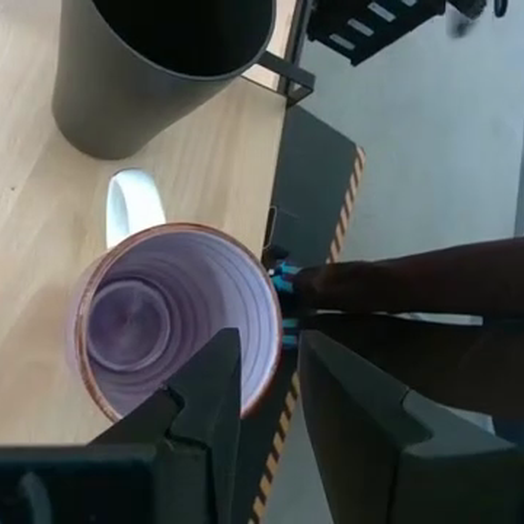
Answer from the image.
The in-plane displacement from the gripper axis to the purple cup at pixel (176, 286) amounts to 0.04 m left and 0.04 m down.
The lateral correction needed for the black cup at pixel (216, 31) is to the left.
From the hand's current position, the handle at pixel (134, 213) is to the left.
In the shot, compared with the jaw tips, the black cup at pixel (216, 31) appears higher.
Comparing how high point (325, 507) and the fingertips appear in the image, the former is lower.
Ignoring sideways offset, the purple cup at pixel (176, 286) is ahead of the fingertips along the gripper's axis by 0.15 m.
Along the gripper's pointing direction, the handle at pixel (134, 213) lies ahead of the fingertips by 0.10 m.
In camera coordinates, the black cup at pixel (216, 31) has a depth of 0.21 m.
